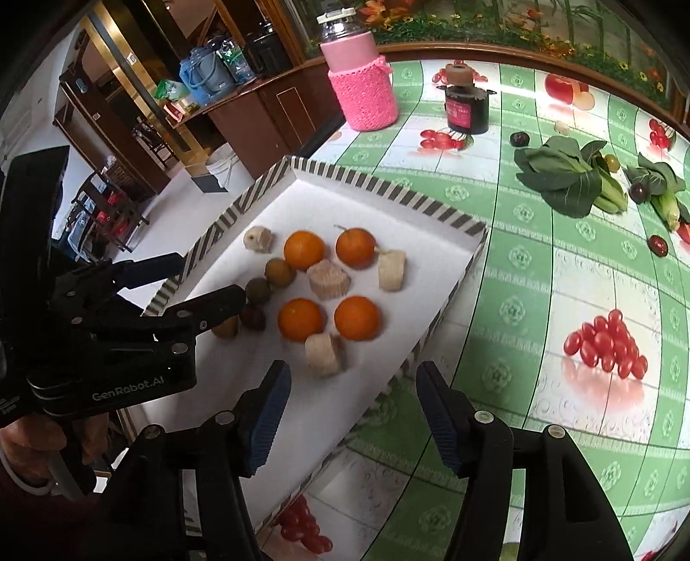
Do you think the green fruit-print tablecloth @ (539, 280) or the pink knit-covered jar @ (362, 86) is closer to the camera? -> green fruit-print tablecloth
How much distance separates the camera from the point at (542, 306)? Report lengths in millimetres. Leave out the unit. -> 160
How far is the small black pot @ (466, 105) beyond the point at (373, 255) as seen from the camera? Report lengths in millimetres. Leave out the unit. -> 34
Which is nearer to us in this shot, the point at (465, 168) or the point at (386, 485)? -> point at (386, 485)
